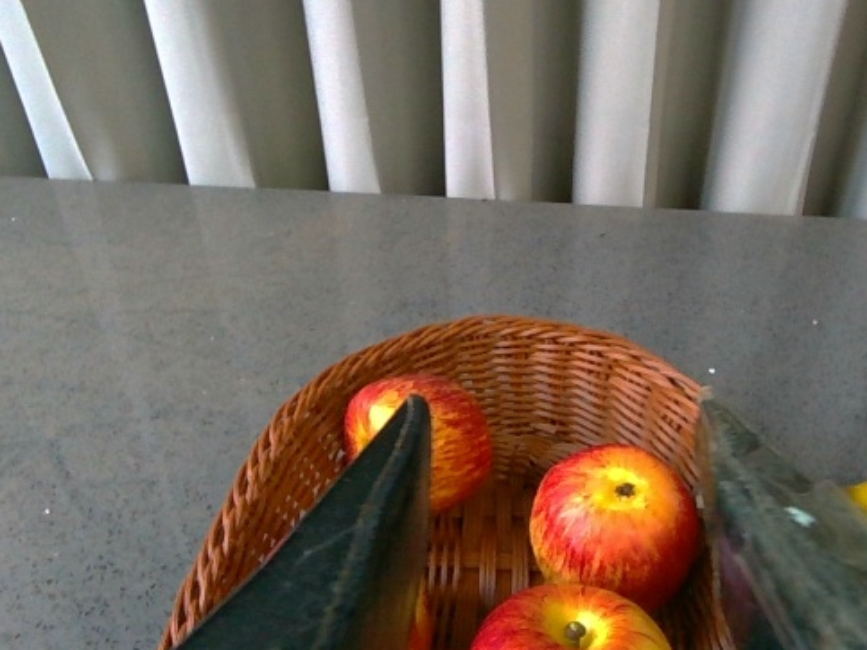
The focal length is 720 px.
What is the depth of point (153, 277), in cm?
58.1
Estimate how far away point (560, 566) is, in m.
0.28
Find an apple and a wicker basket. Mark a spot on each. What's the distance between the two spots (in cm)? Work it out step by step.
Apple: pixel (555, 636), depth ~ 23.0 cm
Wicker basket: pixel (559, 388), depth ~ 39.8 cm
Gap in the image plane ~ 5.5 cm
Depth gap = 39.8 - 23.0 = 16.8 cm
Straight-line distance = sqrt(gap in the image plane**2 + depth gap**2) = sqrt(5.5**2 + 16.8**2) = 17.7 cm
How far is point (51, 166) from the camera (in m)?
0.72
